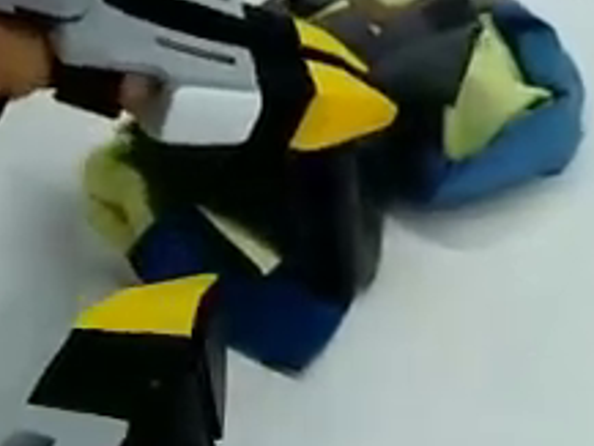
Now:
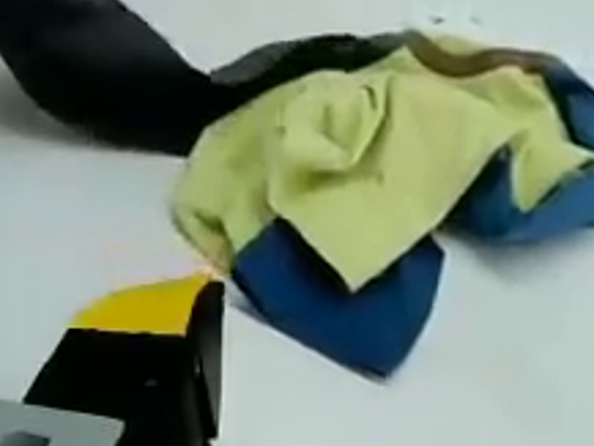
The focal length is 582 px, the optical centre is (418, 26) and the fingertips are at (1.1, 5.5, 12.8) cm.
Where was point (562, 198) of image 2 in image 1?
[509, 142]
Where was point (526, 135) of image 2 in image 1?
[469, 79]
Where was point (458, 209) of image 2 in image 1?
[395, 166]
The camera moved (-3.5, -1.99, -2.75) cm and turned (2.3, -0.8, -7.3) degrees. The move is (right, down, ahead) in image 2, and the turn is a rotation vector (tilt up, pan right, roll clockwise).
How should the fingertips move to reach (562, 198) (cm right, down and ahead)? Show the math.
In image 1: (509, 142)
Lens distortion: too large to triangulate
Depth by eye ≈ 27.1 cm
Right of the camera ≈ 7.1 cm
Down from the camera ≈ 8.4 cm
Offset = (right, down, depth) - fingertips = (7.1, 8.4, 27.1) - (1.1, 5.5, 12.8) = (6.0, 2.9, 14.3) cm
Between the fingers? no
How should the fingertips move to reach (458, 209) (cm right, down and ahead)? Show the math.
In image 1: (395, 166)
Lens distortion: small
Without the rotation = (395, 166) rotated by (-2.3, 0.8, 7.3) degrees = (384, 187)
Disparity in x = 384 - 458 = -74 px
Pixels from centre = 384 - 418 = -34 px
Depth = (focal length * move right - pixels from centre * move ahead) / disparity = (582 * (-3.5) - (-34) * (-2.75)) / (-74) = (-2037 - 93.5) / (-74) = -2130.5 / (-74) = 28.8 cm
Right of the camera ≈ 2.1 cm
Down from the camera ≈ 9.4 cm
Offset = (right, down, depth) - fingertips = (2.1, 9.4, 28.8) - (1.1, 5.5, 12.8) = (1.0, 3.9, 16.0) cm
Between the fingers? no
